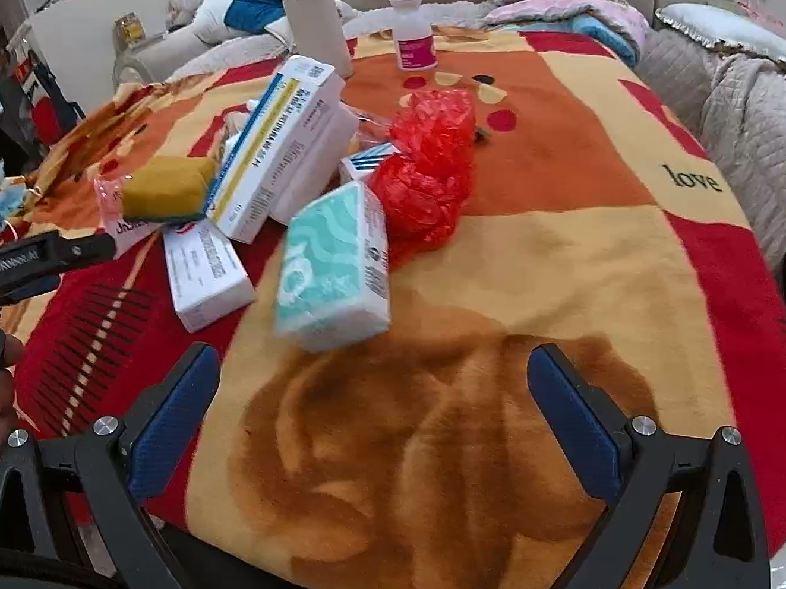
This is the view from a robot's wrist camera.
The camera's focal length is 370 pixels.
To move the small pill bottle @ [413, 28] onto the spot where the beige flask @ [313, 18] is, which way and how far in camera left/right, up/down and forward/back?
=> left by 0.122 m; up by 0.018 m; forward by 0.003 m
For moving the small pill bottle to the teal tissue pack, state the direction in the image: up or down.
=> down
The small pill bottle stays where it is. Does the crumpled red plastic bag @ [428, 172] need to move up or down in the image to get there?
=> up
